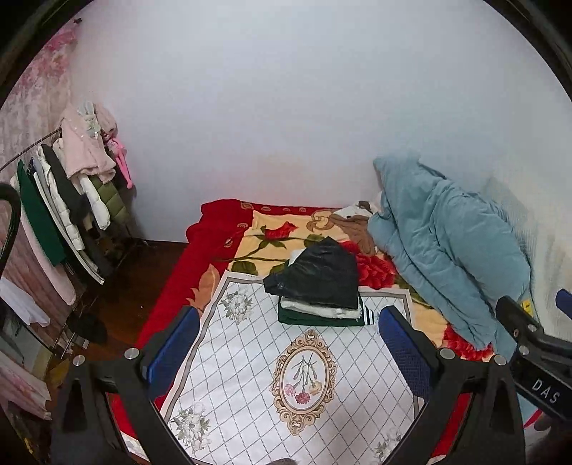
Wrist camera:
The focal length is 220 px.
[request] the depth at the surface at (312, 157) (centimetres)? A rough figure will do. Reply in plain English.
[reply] The camera is separated from the surface at (312, 157) by 116 centimetres.
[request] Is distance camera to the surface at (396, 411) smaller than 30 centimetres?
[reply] No
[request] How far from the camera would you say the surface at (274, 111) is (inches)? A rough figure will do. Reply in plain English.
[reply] Measured from the camera, the surface at (274, 111) is 40 inches away.
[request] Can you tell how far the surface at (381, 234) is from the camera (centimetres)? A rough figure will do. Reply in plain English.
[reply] From the lens, the surface at (381, 234) is about 104 centimetres away.
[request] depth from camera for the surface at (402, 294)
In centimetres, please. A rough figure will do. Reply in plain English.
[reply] Seen from the camera, the surface at (402, 294) lies at a depth of 82 centimetres.
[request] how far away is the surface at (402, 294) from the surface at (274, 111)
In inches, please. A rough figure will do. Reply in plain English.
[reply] The vector from the surface at (274, 111) to the surface at (402, 294) has a length of 41 inches.
